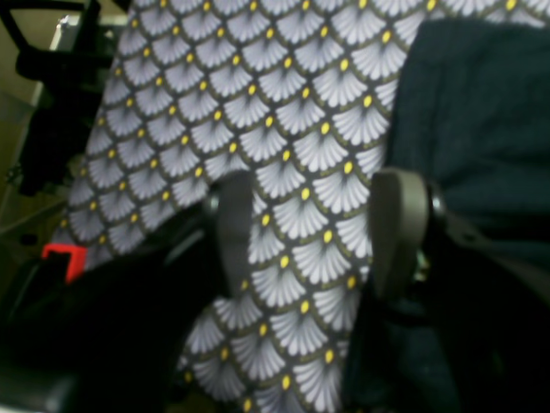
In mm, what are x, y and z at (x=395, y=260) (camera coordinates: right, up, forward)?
(34, -16, 85)

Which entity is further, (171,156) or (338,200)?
(171,156)

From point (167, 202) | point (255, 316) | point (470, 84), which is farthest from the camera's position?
point (167, 202)

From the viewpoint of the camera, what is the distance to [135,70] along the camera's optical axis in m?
0.247

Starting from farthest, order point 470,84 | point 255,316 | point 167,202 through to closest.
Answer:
1. point 167,202
2. point 255,316
3. point 470,84

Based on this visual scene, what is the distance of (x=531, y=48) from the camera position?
5.40 inches

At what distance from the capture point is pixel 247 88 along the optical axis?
0.680ft

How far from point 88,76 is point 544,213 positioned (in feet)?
3.302

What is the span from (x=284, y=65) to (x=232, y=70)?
0.122ft

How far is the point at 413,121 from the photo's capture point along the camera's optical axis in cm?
15.5

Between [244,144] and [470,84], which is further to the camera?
[244,144]

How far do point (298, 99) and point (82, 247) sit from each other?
0.184 metres

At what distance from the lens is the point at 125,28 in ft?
0.848

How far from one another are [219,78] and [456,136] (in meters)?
0.156

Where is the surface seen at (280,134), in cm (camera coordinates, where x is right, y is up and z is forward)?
(0.4, 4.3, 19.0)

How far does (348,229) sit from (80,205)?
0.199 m

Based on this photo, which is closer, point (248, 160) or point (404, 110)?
point (404, 110)

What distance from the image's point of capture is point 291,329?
16.7 centimetres

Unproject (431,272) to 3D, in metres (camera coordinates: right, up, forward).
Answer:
(0.044, -0.019, 0.083)

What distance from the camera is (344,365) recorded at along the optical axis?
152 millimetres

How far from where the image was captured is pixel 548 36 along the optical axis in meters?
0.135

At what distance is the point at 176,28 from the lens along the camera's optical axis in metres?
0.240

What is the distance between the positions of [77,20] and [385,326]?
46.89 inches
